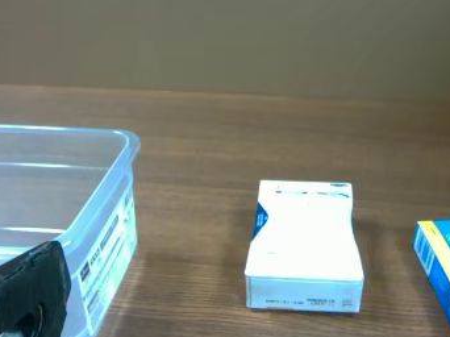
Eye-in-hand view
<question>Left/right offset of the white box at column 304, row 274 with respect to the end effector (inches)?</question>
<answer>right by 0.5</answer>
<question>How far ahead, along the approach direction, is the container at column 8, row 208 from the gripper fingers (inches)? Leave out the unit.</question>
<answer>9.5</answer>
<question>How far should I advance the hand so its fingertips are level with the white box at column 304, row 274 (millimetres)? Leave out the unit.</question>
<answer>140</answer>
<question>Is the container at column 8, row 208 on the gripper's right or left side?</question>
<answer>left</answer>
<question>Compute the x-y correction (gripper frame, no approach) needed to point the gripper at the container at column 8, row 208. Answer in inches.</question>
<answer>left by 10.0 / down by 6.8</answer>
